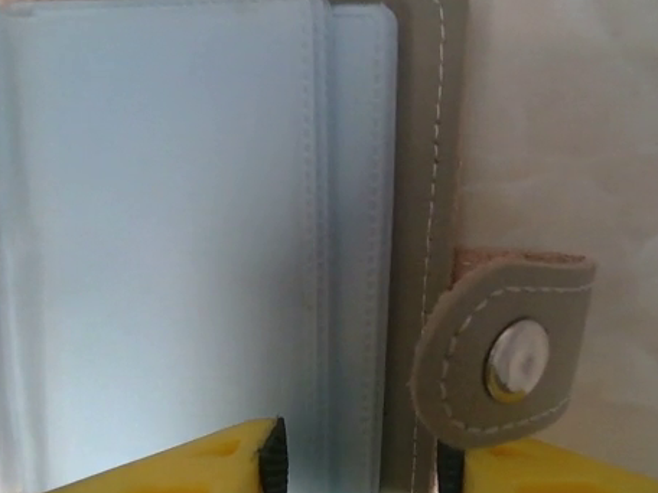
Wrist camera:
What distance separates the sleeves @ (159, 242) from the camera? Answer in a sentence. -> I'd estimate 97 mm.
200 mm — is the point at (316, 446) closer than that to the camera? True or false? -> true
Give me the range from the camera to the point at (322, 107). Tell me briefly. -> 85 mm.
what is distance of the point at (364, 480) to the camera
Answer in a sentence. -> The point at (364, 480) sits about 95 mm away.
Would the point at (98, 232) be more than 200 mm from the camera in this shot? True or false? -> false
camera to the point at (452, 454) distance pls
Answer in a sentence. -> Its depth is about 83 mm.
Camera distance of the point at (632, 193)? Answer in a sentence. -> The point at (632, 193) sits about 85 mm away.
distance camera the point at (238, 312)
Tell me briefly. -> Roughly 95 mm from the viewpoint.
